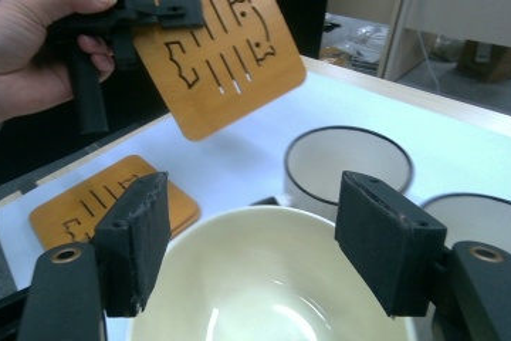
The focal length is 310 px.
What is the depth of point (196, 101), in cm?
29.6
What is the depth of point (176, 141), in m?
0.426
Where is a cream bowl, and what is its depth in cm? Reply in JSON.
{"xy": [260, 280], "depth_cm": 20.1}
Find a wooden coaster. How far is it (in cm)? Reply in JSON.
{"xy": [224, 66], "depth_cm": 30.1}
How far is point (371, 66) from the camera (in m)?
1.823
